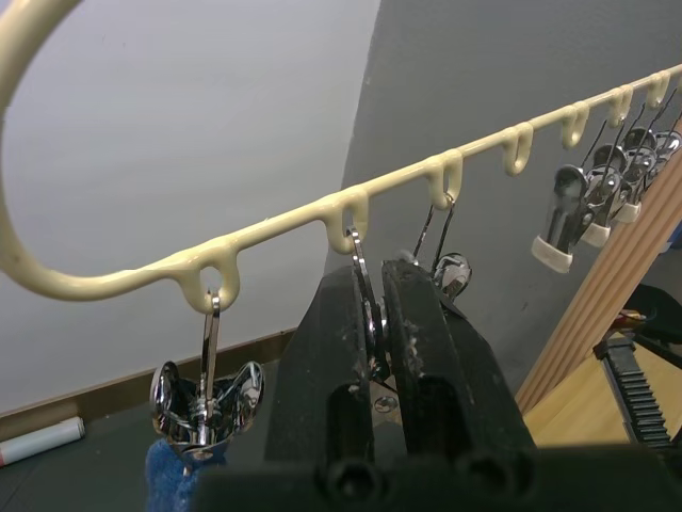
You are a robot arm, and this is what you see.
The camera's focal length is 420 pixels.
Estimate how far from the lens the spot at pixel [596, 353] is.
Approximately 17.5 cm
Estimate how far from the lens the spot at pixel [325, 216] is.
Approximately 10.7 cm
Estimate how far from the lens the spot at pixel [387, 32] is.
Approximately 82.0 cm
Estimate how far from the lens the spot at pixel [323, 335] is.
Approximately 7.3 cm
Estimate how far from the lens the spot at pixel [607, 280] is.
Approximately 43.9 cm
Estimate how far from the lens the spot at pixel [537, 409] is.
Approximately 38.2 cm
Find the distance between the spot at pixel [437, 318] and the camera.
Approximately 7.5 cm
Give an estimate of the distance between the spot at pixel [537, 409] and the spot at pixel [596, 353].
Approximately 24.0 cm
